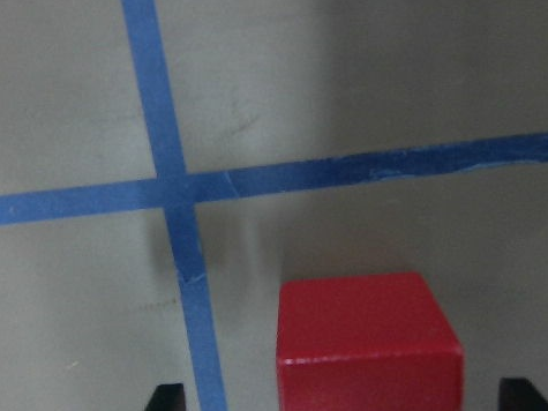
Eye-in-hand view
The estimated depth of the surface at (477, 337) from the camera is 19 centimeters.
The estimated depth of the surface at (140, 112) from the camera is 17 centimeters.
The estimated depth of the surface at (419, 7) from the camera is 16 centimeters.
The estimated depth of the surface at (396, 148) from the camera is 17 centimeters.
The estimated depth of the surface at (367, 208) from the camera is 18 centimeters.
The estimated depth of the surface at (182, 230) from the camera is 18 centimeters.
